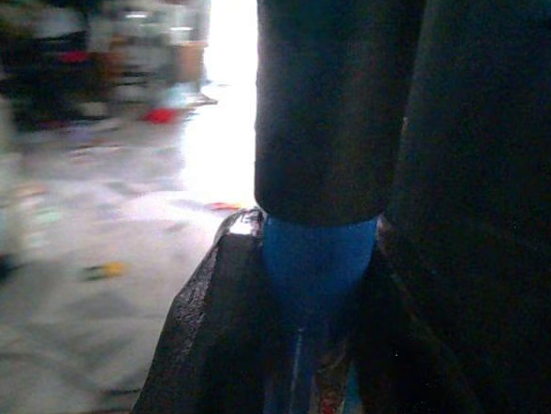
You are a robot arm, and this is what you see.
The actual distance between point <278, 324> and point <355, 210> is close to 3 centimetres.
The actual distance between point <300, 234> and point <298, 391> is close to 4 centimetres.
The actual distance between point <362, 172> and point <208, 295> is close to 3 centimetres.
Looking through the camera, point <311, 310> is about 7 centimetres away.
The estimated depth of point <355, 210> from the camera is 6 centimetres.
